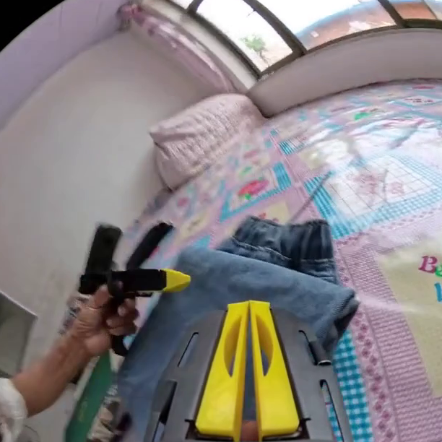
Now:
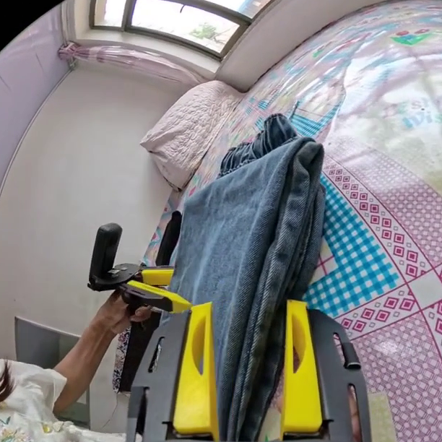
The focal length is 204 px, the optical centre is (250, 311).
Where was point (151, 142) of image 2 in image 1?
[160, 135]
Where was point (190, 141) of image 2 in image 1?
[198, 148]
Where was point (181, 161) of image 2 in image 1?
[182, 164]
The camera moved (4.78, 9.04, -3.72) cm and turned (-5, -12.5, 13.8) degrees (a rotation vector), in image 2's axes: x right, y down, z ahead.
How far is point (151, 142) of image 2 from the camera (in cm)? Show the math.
Match in image 1: (160, 135)
Lens distortion: too large to triangulate
Estimated depth ≈ 126.6 cm
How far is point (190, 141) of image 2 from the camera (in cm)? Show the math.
Match in image 1: (198, 148)
Lens distortion: too large to triangulate
Estimated depth ≈ 134.0 cm
